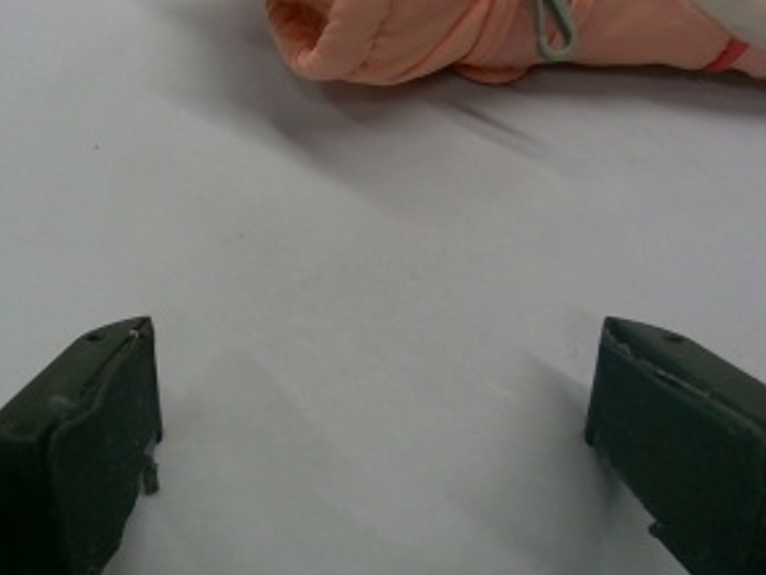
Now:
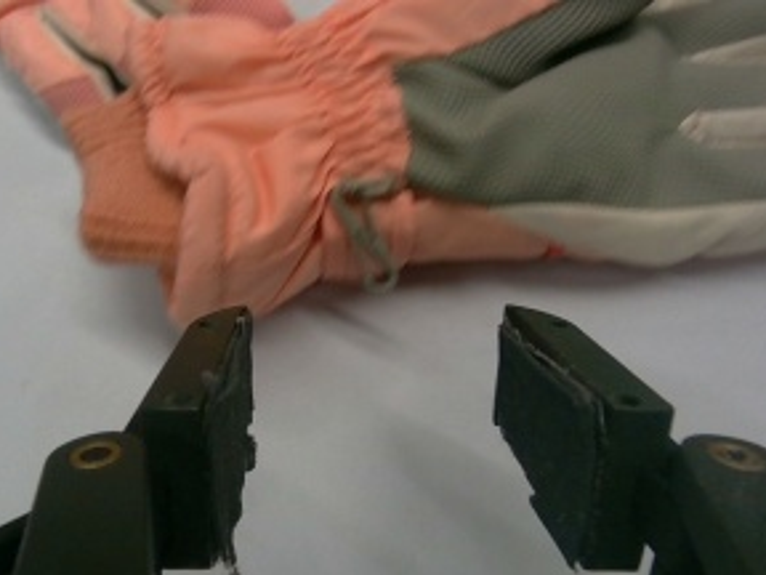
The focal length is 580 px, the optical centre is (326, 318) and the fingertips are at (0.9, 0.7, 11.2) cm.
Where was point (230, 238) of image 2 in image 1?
out of view
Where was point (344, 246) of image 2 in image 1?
[511, 6]
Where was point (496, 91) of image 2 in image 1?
out of view
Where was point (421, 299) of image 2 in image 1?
[562, 106]
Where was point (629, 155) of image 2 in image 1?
out of view
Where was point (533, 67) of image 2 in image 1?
out of view
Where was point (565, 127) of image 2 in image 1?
out of view
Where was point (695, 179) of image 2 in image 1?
out of view
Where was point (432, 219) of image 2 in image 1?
out of view
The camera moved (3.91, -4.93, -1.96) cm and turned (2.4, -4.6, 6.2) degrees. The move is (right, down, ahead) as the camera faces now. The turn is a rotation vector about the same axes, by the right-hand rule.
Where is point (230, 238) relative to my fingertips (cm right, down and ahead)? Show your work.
Match in image 1: out of view, so can't triangulate
Depth by eye ≈ 13.5 cm
Right of the camera = (x − centre x) × depth / focal length = (230 − 326) × 13.5 / 580 = -2.2 cm
Down from the camera = (y − centre y) × depth / focal length = (238 − 318) × 13.5 / 580 = -1.9 cm
Offset = (right, down, depth) − fingertips = (-2.2, -1.9, 13.5) − (0.9, 0.7, 11.2) = (-3.1, -2.6, 2.3) cm
Between the fingers? no
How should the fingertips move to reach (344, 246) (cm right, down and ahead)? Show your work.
Match in image 1: (511, 6)
Lens distortion: small
With the camera's turn undone = (511, 6) rotated by (-2.4, 4.6, -6.2) degrees = (525, 8)
Shift in y = 8 − 246 = -238 px
Pixels from centre = 8 − 318 = -310 px
Depth = (focal length × move down − pixels from centre × move ahead) / shift = (580 × (-4.93) − (-310) × (-1.96)) / (-238) = (-2859.4 − 607.6) / (-238) = -3467 / (-238) = 14.6 cm
Right of the camera = (x − centre x) × depth / focal length = (344 − 326) × 14.6 / 580 = 0.5 cm
Down from the camera = (y − centre y) × depth / focal length = (246 − 318) × 14.6 / 580 = -1.8 cm
Offset = (right, down, depth) − fingertips = (0.5, -1.8, 14.6) − (0.9, 0.7, 11.2) = (-0.4, -2.5, 3.4) cm
Between the fingers? no
